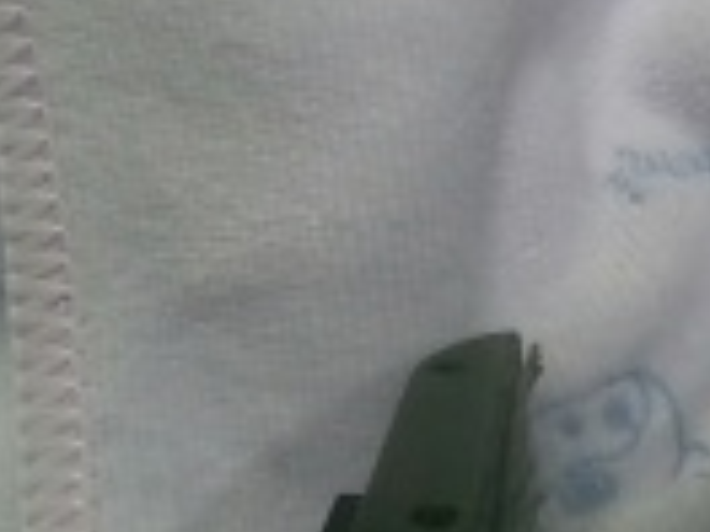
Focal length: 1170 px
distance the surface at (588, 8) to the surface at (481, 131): 3 centimeters
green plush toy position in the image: Not found
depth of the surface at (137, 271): 10 centimeters
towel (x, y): (696, 443)
